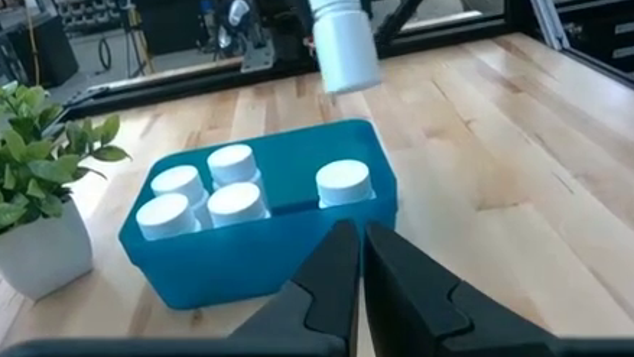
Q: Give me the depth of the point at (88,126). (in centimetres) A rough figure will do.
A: About 36 cm
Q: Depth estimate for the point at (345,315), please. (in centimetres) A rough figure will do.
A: About 6 cm
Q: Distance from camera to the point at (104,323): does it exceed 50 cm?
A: No
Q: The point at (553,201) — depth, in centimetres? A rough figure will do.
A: About 36 cm
